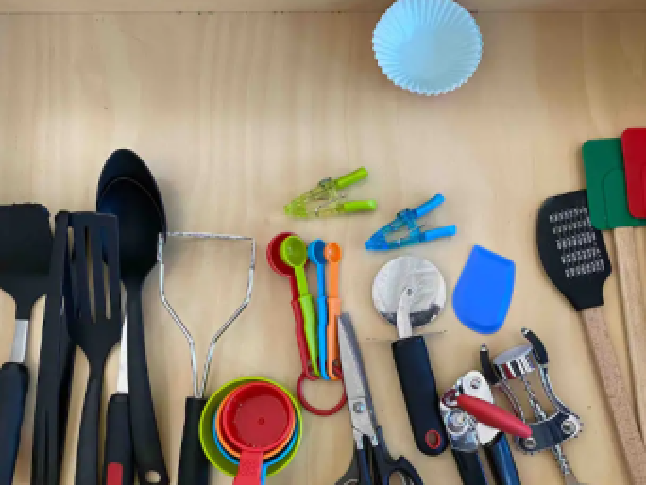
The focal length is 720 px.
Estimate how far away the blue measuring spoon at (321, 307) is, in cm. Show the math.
Edge pixels: (316, 238), (323, 379)
Actual span across the view ≈ 14.0 cm
Span in pixels = √((323 − 316)² + (379 − 238)²) = 141 px
Depth = focal length × actual span / span in pixels = 720 × 14.0 / 141 = 71.5 cm
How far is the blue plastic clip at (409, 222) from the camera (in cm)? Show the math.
Edge pixels: (365, 247), (443, 196)
Actual span across the view ≈ 9.3 cm
Span in pixels = √((443 − 365)² + (247 − 196)²) = 93 px
Depth = focal length × actual span / span in pixels = 720 × 9.3 / 93 = 72.0 cm
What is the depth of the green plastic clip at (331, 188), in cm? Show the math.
Edge pixels: (285, 213), (367, 171)
Actual span across the view ≈ 9.3 cm
Span in pixels = √((367 − 285)² + (213 − 171)²) = 92 px
Depth = focal length × actual span / span in pixels = 720 × 9.3 / 92 = 72.8 cm
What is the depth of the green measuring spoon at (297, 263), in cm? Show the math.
Edge pixels: (295, 234), (313, 373)
Actual span across the view ≈ 13.8 cm
Span in pixels = √((313 − 295)² + (373 − 234)²) = 140 px
Depth = focal length × actual span / span in pixels = 720 × 13.8 / 140 = 71.0 cm
